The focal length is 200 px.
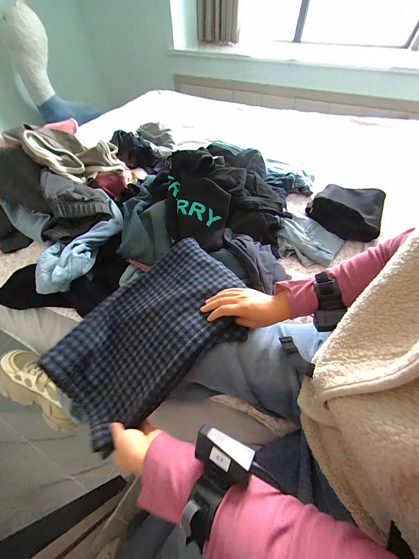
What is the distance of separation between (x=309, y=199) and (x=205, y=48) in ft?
6.81

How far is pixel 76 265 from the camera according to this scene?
1.608ft

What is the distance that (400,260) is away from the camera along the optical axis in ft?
0.72

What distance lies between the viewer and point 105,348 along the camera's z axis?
43.9cm

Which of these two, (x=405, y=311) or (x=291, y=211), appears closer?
(x=405, y=311)

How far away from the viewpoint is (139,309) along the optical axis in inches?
17.72

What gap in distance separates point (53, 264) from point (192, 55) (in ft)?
8.48

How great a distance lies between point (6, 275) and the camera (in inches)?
23.85

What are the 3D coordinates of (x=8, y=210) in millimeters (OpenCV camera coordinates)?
(-646, -220, 655)

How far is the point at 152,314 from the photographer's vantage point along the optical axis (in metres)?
0.43

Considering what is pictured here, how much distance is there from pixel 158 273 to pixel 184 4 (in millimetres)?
2515

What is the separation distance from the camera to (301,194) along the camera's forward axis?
35.62 inches

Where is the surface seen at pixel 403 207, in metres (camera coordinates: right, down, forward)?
(1.431, -0.531, 1.503)

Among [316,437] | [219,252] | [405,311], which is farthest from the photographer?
[219,252]

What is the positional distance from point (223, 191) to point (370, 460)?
0.63m

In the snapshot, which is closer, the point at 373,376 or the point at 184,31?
the point at 373,376

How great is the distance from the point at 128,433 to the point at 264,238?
621mm

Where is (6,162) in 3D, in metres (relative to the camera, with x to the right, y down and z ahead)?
(-0.612, -0.353, 0.616)

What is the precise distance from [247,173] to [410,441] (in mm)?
757

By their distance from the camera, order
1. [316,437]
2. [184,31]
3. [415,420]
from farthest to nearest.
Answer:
[184,31] → [316,437] → [415,420]

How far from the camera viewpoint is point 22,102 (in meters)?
1.83

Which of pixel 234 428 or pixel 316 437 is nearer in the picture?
pixel 316 437

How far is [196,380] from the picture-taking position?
412 millimetres
